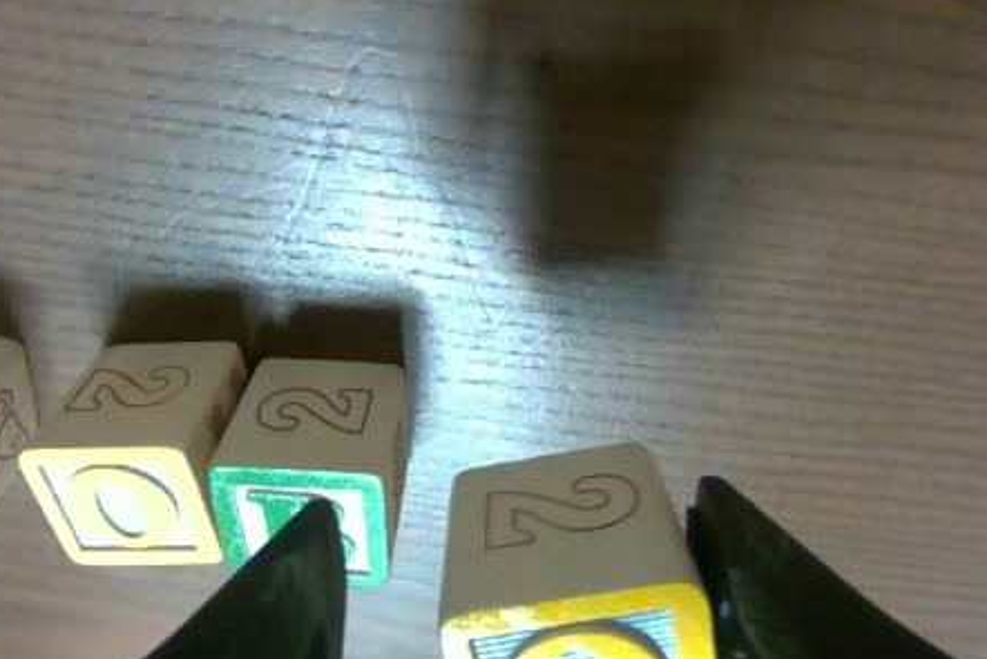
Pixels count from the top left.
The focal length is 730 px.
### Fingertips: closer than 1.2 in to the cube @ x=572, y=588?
Yes.

